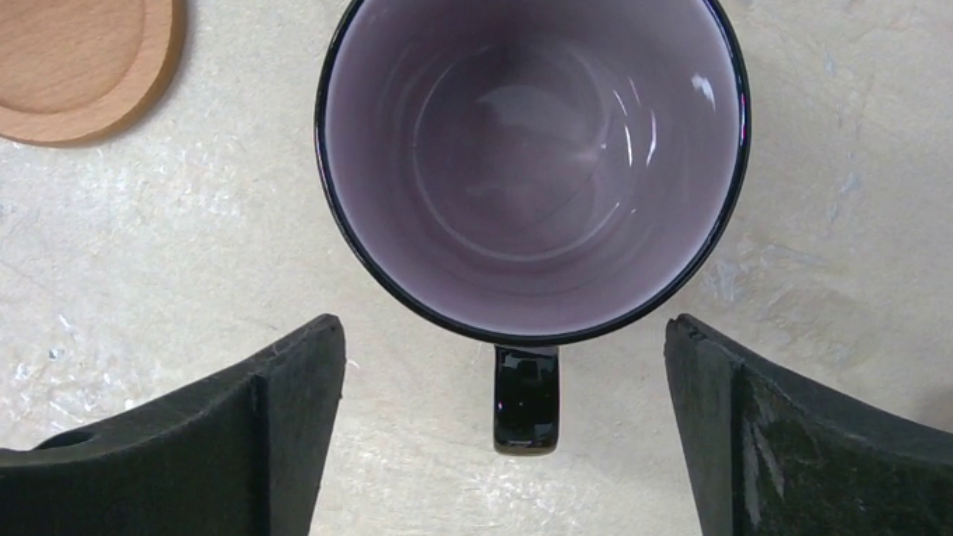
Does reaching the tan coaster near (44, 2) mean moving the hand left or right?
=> Left, judging by the image.
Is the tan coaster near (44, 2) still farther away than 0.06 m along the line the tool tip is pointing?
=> Yes
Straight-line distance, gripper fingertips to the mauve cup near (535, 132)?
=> Something like 8.5 cm.
